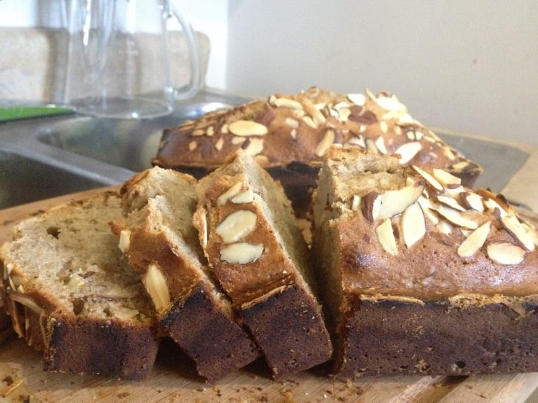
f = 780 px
farther one between the banana bread loaf seen at (306, 138) and the almond slice seen at (156, 288):
The banana bread loaf.
farther one between the point at (345, 160) and the point at (238, 333):
The point at (345, 160).
depth of the sliced banana bread seen at (263, 263):
13in.
point-to-point distance the sliced banana bread seen at (263, 263)–the almond slice seen at (156, 288):
2in.
direct distance the banana bread loaf seen at (306, 138)–the point at (245, 251):
7in.
sensor-to-point at (496, 253) distance:
13in.
estimated depth of the point at (245, 251):
13in.
